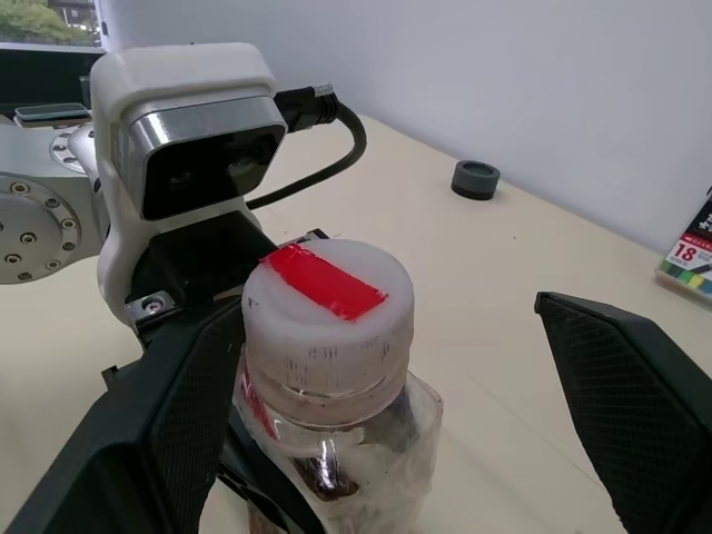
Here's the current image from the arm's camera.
Operator: Which is more close to camera, the surface at <386, 266> or the surface at <635, 363>?
Robot: The surface at <635, 363>
Operator: How far off is the surface at <356, 406> from whoever took this picture? A rough figure will do.
Robot: 0.11 meters
Operator: Between the surface at <137, 371> and the surface at <635, 363>, what's the distance? A rough figure will do.
Robot: 0.08 meters
Operator: What distance is there between the surface at <629, 445> and the surface at <356, 406>? A rough figure will do.
Robot: 0.06 meters
